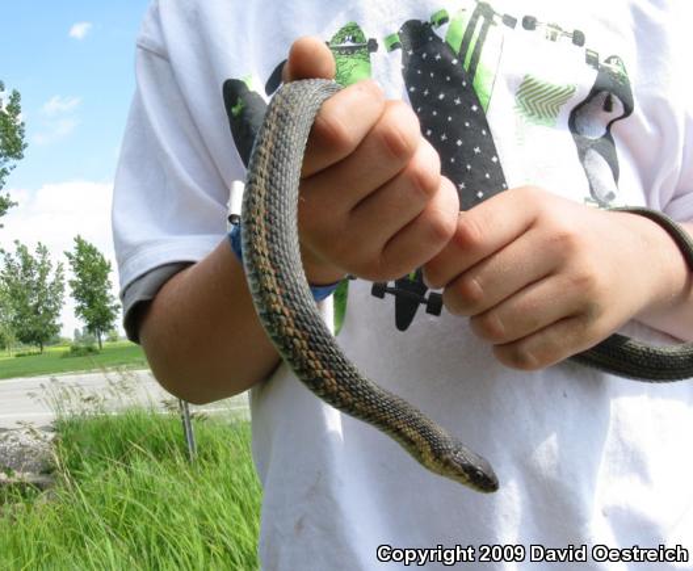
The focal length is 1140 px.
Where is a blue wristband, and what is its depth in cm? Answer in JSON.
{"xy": [239, 253], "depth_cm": 50.2}
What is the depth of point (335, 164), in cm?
43.6
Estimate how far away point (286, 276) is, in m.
0.471
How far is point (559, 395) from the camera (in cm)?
54.8
